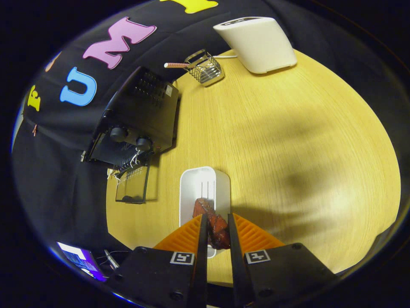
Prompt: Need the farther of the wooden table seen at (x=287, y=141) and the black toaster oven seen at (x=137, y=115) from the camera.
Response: The black toaster oven.

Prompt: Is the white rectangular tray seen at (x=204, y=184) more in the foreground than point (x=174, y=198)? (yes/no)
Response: Yes.

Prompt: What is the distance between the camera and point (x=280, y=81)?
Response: 22.1 centimetres.

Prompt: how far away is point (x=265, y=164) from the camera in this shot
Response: 19.6 centimetres.

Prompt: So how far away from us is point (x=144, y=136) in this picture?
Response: 28.5 centimetres.

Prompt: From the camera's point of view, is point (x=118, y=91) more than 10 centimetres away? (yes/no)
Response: Yes.

